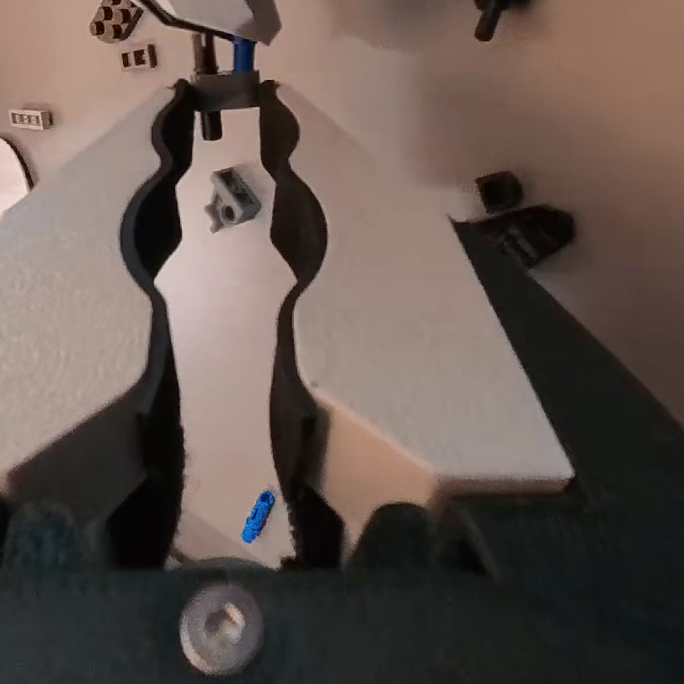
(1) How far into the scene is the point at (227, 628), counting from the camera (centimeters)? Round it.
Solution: 6 centimeters or so.
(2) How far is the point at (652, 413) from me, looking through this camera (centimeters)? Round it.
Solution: Estimated at 8 centimeters.
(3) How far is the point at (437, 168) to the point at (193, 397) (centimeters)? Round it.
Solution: That's roughly 14 centimeters.
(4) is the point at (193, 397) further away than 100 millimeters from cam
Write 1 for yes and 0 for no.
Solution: 1
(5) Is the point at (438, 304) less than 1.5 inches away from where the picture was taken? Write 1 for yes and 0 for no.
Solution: 0
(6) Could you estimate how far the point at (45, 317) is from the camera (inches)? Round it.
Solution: Maybe 3 inches.
